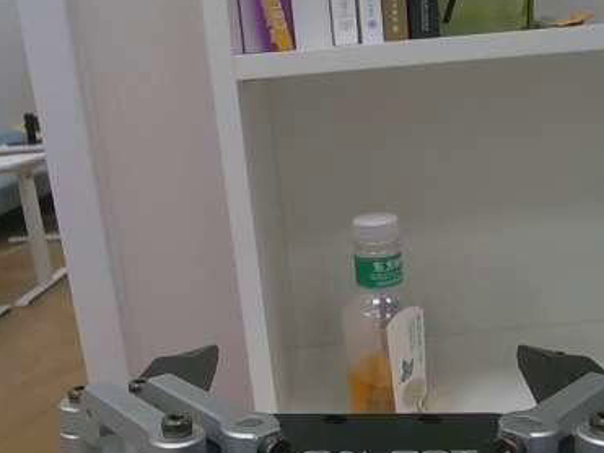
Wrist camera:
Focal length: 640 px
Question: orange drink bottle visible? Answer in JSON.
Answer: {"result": true}

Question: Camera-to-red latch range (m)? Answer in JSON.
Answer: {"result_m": null}

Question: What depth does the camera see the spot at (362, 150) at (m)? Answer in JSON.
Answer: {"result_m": 0.722}

